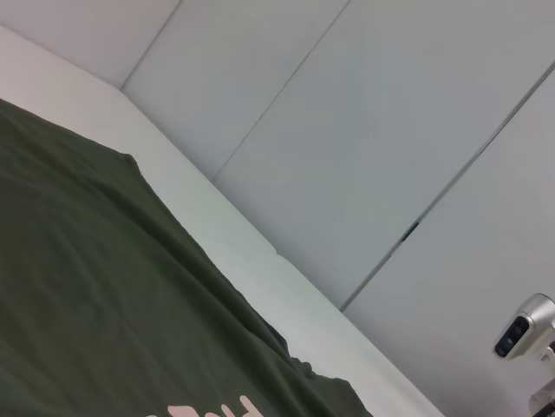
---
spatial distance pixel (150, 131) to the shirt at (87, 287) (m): 0.694
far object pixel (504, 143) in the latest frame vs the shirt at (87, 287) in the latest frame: pixel (504, 143) in the latest frame
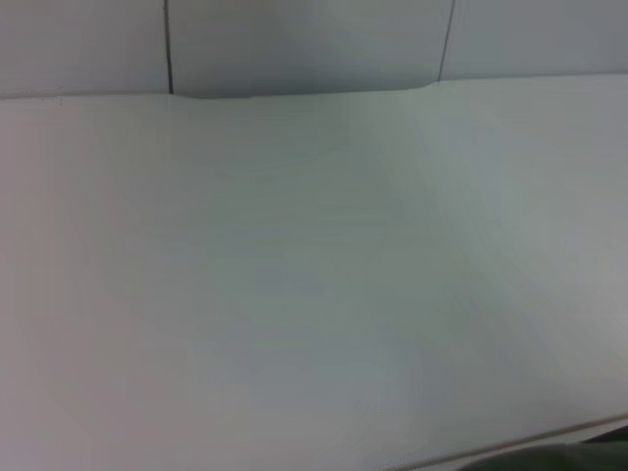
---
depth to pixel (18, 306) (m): 0.431
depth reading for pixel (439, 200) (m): 0.590
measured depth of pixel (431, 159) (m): 0.660
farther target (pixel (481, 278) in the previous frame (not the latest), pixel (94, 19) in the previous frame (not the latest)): pixel (94, 19) in the previous frame (not the latest)
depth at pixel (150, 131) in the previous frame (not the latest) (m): 1.060
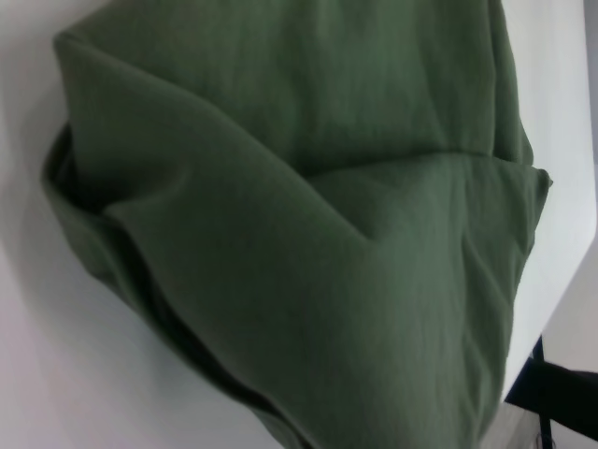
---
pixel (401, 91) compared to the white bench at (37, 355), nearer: white bench at (37, 355)
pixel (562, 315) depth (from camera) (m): 2.750
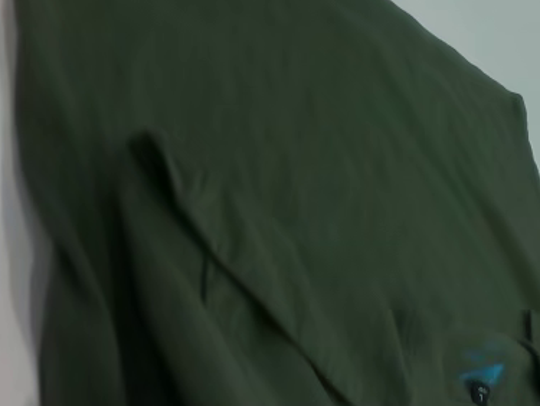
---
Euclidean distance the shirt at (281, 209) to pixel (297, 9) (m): 0.159
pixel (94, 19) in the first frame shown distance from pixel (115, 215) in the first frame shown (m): 0.648
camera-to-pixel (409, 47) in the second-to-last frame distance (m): 0.252
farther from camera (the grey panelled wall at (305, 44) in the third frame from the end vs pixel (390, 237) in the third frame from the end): grey panelled wall at (305, 44) in the third frame from the end
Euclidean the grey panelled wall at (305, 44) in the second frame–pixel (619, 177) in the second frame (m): 0.398
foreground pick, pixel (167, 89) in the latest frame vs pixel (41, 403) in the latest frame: pixel (41, 403) in the latest frame
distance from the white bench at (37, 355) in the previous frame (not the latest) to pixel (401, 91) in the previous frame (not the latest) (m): 0.179
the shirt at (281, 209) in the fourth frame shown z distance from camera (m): 0.420
